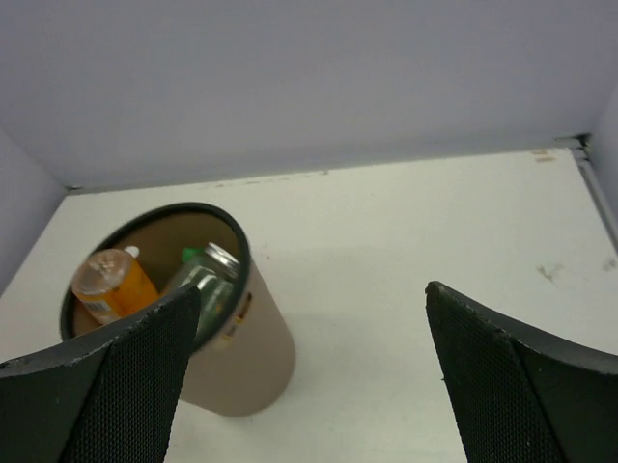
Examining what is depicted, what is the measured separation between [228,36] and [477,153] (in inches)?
19.44

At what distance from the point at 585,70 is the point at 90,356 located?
77.1cm

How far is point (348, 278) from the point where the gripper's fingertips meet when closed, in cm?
46.6

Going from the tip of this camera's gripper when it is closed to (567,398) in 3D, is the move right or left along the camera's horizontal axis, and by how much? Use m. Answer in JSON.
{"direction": "right", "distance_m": 0.046}

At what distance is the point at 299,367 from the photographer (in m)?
0.539

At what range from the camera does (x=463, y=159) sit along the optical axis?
710 mm

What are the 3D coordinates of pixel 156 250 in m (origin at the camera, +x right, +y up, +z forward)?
(-0.192, -0.015, 0.455)

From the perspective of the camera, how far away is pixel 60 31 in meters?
0.638

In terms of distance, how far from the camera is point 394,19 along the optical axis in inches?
22.52

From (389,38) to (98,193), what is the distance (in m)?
0.738

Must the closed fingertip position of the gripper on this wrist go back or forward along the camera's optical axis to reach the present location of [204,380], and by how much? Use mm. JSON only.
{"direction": "forward", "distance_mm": 218}

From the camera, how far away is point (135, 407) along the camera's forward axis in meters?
0.095

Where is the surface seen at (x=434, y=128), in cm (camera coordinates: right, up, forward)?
(22.3, 20.7, 71.8)

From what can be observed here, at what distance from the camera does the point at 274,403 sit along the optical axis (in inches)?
20.29

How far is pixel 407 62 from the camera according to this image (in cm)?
62.2

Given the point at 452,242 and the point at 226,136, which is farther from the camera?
the point at 226,136

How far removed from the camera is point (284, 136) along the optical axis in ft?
2.518

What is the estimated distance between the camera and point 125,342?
89mm

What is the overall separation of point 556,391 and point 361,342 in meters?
0.487

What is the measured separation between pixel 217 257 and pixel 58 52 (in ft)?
1.916

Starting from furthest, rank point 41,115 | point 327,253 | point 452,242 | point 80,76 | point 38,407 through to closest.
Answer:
point 41,115
point 80,76
point 327,253
point 452,242
point 38,407

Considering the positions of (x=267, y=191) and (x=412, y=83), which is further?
(x=267, y=191)

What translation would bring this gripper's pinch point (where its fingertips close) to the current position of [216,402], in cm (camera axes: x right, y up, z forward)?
(-11.4, -17.3, 28.7)

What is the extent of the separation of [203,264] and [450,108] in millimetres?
534

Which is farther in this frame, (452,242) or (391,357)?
(452,242)

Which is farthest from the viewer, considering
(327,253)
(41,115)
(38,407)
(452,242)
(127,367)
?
(41,115)

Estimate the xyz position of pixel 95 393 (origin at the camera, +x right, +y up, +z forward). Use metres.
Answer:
(-0.045, -0.032, 0.077)
